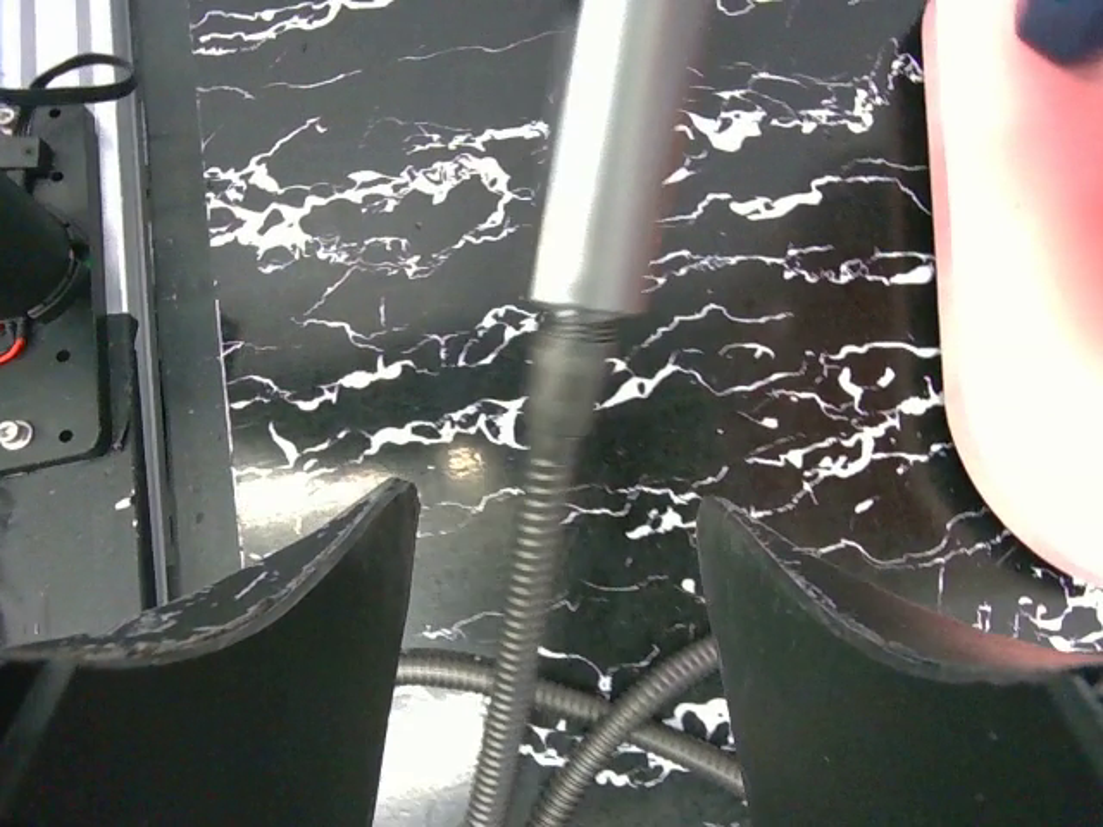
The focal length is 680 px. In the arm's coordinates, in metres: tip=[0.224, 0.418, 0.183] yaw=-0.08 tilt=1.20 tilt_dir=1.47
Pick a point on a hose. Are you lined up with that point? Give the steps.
Hose: at (461, 672)
Going straight down, the gripper lands at: (544, 540)
Offset right in the image: about -0.032 m
Offset up in the image: about -0.038 m
Image right, in the arm's axes = (cos(yaw), sin(yaw)) = (cos(-0.08), sin(-0.08)) = (0.997, -0.080)
Image up, in the arm's axes = (-sin(yaw), cos(yaw)) = (0.080, 0.997)
Move = offset right * image right + offset up * image up = -0.032 * (0.997, -0.080) + (-0.038) * (0.080, 0.997) = (-0.035, -0.035) m
New position = tip + move = (0.224, 0.418) + (-0.035, -0.035) = (0.189, 0.383) m
Distance to move = sqrt((-0.035)^2 + (-0.035)^2) = 0.049 m
Lined up (within 0.02 m)? 0.049 >= 0.02, so no
